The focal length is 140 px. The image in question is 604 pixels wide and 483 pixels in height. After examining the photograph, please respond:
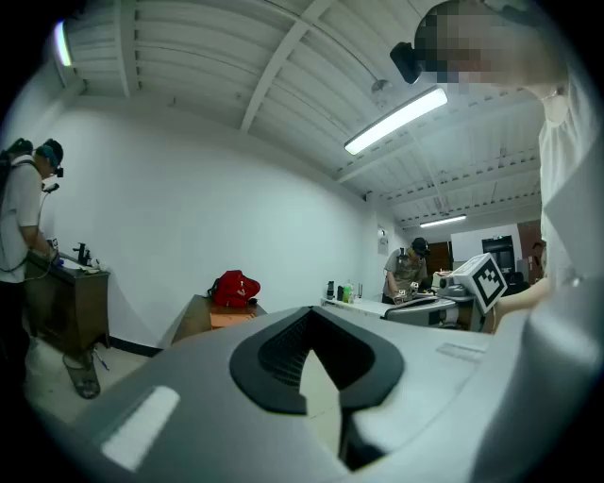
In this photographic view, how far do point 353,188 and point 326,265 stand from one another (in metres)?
1.708

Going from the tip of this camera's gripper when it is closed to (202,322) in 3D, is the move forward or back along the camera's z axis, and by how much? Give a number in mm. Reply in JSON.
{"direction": "forward", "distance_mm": 528}

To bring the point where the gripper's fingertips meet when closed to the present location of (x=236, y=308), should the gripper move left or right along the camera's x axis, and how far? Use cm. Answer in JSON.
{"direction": "left", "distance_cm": 54.2}

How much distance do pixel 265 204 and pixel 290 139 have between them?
3.476 feet

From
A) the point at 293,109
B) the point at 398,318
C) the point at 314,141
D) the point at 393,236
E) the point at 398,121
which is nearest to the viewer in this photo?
the point at 398,318

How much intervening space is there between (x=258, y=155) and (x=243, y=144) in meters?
0.220

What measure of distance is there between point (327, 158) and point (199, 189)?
6.077 feet

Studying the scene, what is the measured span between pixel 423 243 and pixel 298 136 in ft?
6.794

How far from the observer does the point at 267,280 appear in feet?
4.919

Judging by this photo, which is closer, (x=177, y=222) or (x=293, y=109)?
(x=177, y=222)

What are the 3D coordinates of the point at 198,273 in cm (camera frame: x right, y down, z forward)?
(-97.3, 29.8, 112.6)

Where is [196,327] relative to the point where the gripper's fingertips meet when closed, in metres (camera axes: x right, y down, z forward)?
(-0.552, 0.389, 0.446)

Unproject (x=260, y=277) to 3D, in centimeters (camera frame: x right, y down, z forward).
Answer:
(-46.1, 39.6, 146.1)

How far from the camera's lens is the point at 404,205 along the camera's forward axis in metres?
2.884

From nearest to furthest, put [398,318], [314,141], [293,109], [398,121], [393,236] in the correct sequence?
[398,318], [398,121], [293,109], [314,141], [393,236]

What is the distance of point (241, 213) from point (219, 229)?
0.920 feet

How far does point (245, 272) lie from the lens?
1382mm

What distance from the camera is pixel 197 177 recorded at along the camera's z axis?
1.174 meters

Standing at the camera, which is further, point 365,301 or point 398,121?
point 365,301

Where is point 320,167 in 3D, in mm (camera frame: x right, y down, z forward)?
(270, -1221, 2199)

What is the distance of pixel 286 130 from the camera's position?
161.6cm

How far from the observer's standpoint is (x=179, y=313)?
95.9 centimetres

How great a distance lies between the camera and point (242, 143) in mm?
1466

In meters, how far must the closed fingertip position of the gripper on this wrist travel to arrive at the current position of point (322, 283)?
1.906

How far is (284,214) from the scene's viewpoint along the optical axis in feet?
5.635

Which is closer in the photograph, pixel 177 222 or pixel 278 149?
pixel 177 222

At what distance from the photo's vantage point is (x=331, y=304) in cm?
169.4
